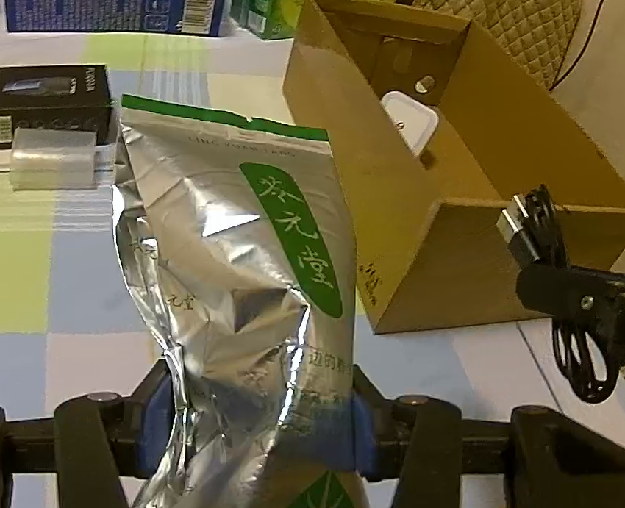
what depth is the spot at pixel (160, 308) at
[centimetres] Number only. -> 13.2
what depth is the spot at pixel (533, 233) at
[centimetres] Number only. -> 22.4
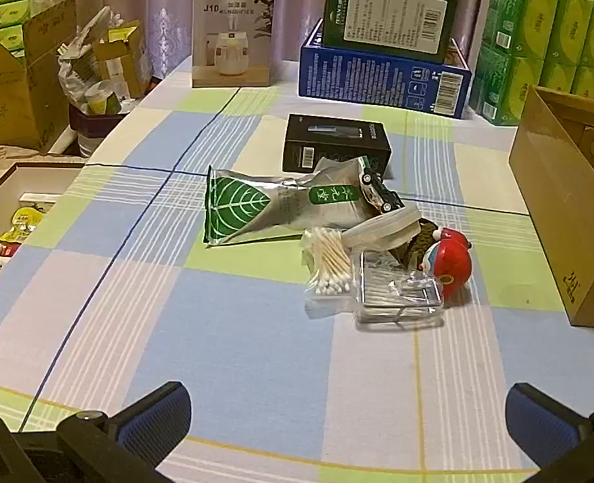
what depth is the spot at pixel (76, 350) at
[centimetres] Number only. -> 36.2
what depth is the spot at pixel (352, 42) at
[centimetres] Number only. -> 72.3
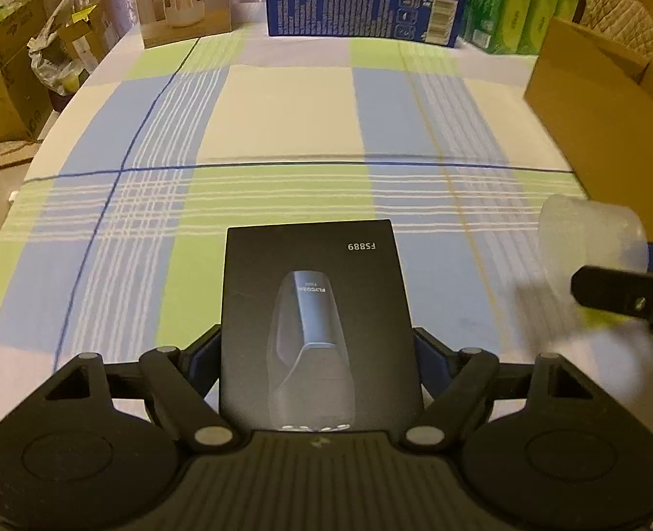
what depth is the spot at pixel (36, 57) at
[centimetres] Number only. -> 61.6
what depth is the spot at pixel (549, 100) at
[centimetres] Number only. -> 33.5
